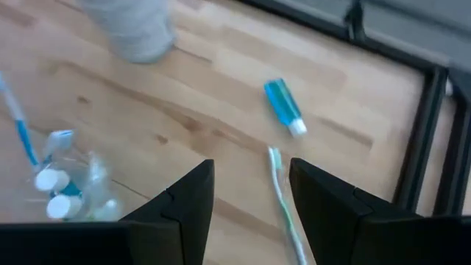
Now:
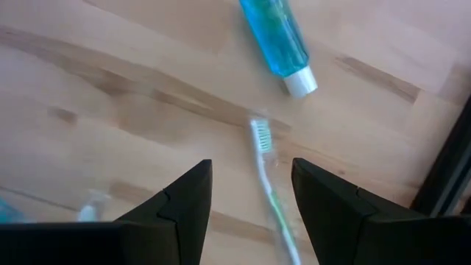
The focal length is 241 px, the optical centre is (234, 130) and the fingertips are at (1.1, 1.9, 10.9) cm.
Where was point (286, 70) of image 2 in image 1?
[289, 120]
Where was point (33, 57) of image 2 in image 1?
[152, 108]
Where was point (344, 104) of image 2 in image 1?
[325, 144]
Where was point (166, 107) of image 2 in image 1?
[220, 139]
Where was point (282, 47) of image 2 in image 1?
[285, 108]
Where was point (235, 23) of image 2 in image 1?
[260, 98]
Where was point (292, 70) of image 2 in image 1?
[292, 121]
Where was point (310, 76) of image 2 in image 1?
[302, 124]
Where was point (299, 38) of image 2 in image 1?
[294, 104]
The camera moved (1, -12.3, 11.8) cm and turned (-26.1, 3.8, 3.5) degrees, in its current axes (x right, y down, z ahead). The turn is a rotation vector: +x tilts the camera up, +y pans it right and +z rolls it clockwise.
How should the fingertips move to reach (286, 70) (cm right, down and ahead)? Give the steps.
Match in image 1: (289, 120)
Lens distortion: small
Corrected for the turn = (289, 120) rotated by (26.1, -3.8, -3.5) degrees = (274, -3)
Disparity in y = -3 - 70 = -73 px
Pixels from centre = -3 - 130 = -133 px
Depth = (focal length · move down - pixels from centre · move ahead) / disparity = (241 · (-12.3) - (-133) · 11.8) / (-73) = (-2964.3 - (-1569.4)) / (-73) = -1394.9 / (-73) = 19.1 cm
Right of the camera = (x - centre x) · depth / focal length = (286 - 234) · 19.1 / 241 = 4.1 cm
Down from the camera = (y - centre y) · depth / focal length = (70 - 130) · 19.1 / 241 = -4.8 cm
From the fingertips = (right, down, depth) - fingertips = (4.1, -4.8, 19.1) - (1.1, 1.9, 10.9) = (3.0, -6.7, 8.2) cm
Between the fingers? no
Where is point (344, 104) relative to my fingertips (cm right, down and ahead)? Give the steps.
Match in image 1: (325, 144)
Lens distortion: small
Corrected for the turn = (325, 144) rotated by (26.1, -3.8, -3.5) degrees = (311, 24)
Disparity in y = 24 - 104 = -80 px
Pixels from centre = 24 - 130 = -106 px
Depth = (focal length · move down - pixels from centre · move ahead) / disparity = (241 · (-12.3) - (-106) · 11.8) / (-80) = (-2964.3 - (-1250.8)) / (-80) = -1713.5 / (-80) = 21.4 cm
Right of the camera = (x - centre x) · depth / focal length = (344 - 234) · 21.4 / 241 = 9.8 cm
Down from the camera = (y - centre y) · depth / focal length = (104 - 130) · 21.4 / 241 = -2.3 cm
From the fingertips = (right, down, depth) - fingertips = (9.8, -2.3, 21.4) - (1.1, 1.9, 10.9) = (8.7, -4.2, 10.5) cm
Between the fingers? no
